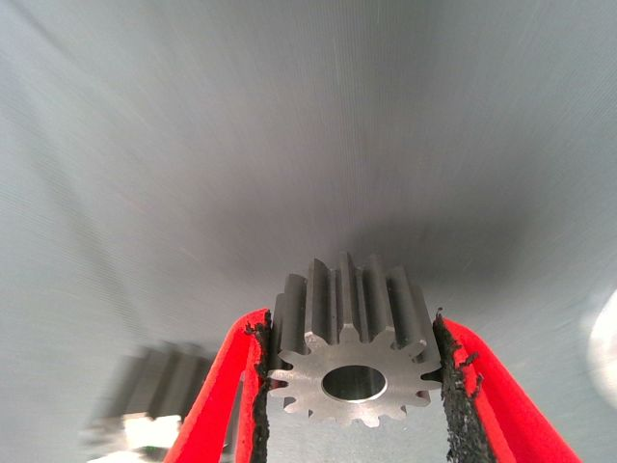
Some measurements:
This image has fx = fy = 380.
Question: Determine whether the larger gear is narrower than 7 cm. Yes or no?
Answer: yes

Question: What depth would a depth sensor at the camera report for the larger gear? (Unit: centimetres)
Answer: 7.8 cm

